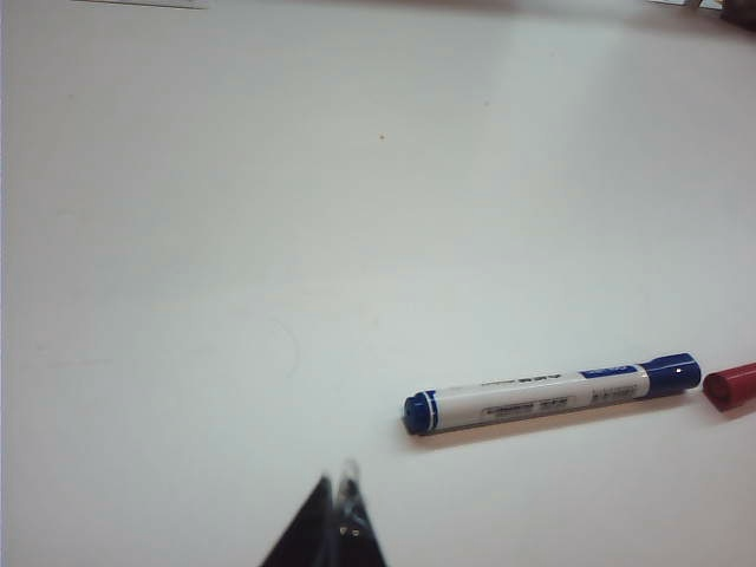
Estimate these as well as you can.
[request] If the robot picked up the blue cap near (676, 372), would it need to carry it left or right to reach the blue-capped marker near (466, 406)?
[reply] left
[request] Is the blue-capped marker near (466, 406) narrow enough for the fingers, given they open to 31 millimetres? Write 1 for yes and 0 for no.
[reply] 1
